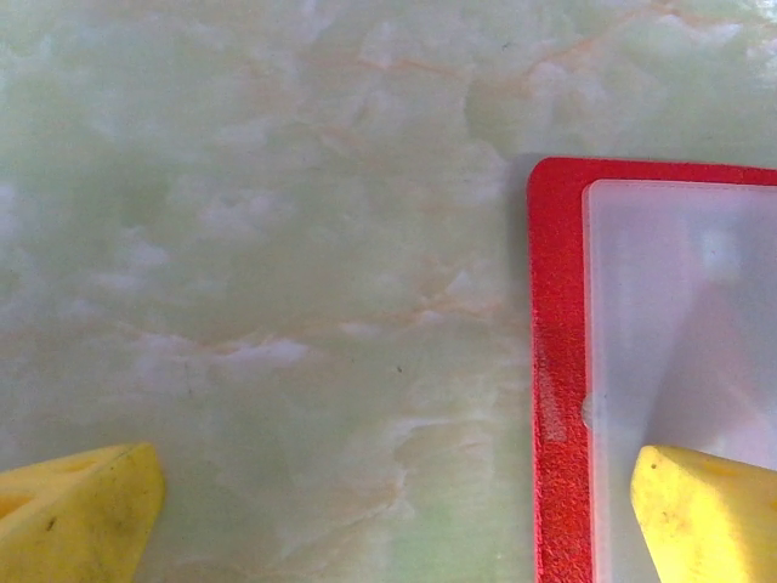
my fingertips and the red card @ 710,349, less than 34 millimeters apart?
No.
